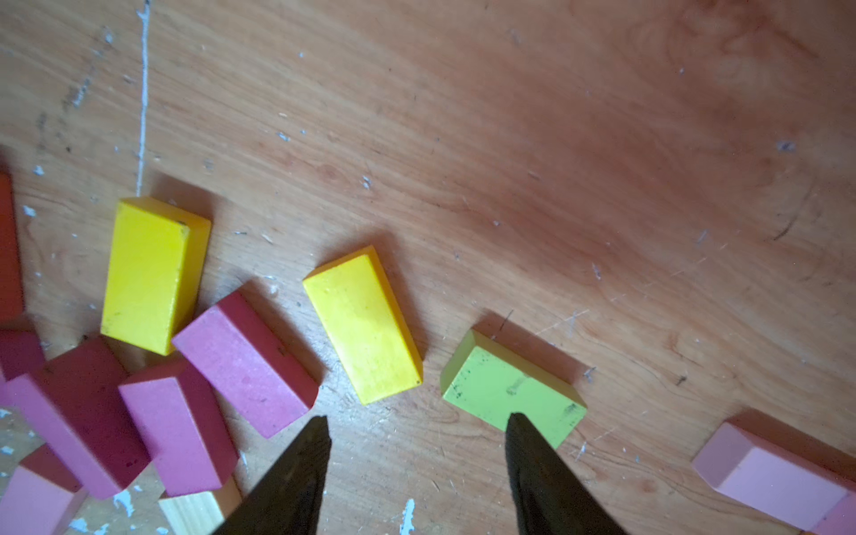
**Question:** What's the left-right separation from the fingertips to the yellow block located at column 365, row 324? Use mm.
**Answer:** 24 millimeters left

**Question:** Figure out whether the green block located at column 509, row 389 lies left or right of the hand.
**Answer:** right

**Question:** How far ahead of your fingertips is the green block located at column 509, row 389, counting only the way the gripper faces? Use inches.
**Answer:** 1.4 inches

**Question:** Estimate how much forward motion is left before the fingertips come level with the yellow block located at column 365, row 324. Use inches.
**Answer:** 1.6 inches

